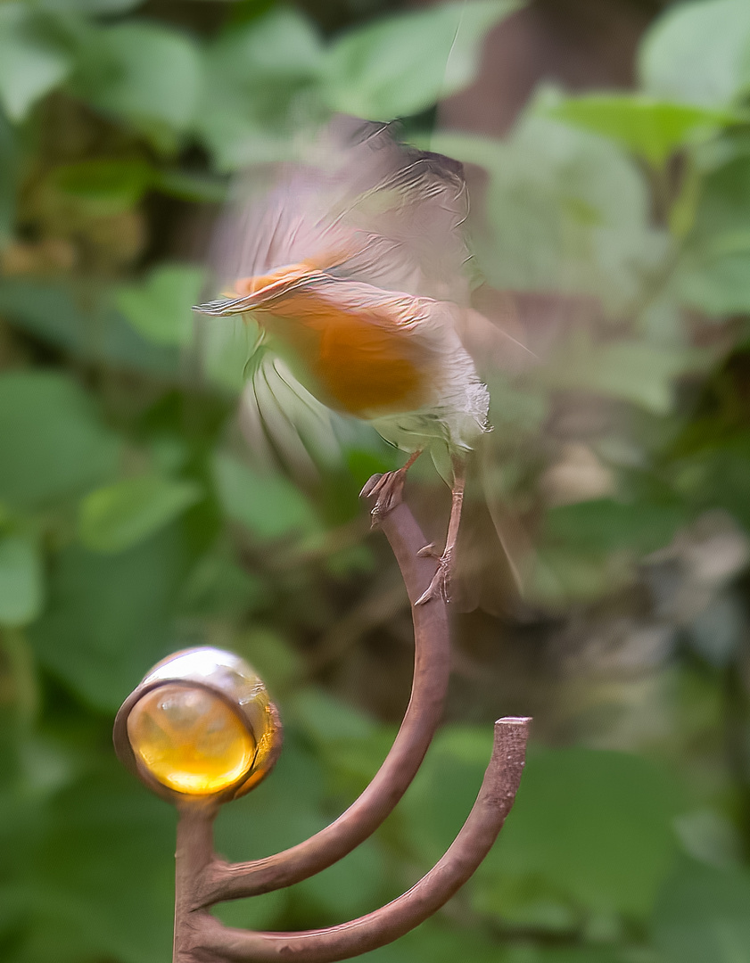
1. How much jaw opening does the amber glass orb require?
I'd put it at 3.8 centimetres.
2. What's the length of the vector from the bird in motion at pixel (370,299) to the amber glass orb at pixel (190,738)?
Estimated: 13.7 centimetres.
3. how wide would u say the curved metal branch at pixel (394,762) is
0.9 centimetres or so.
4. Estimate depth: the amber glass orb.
Depth: 38.1 centimetres.
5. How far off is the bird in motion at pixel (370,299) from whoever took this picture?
The depth is 38.6 centimetres.
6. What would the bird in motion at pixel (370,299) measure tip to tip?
My estimate is 14.0 centimetres.
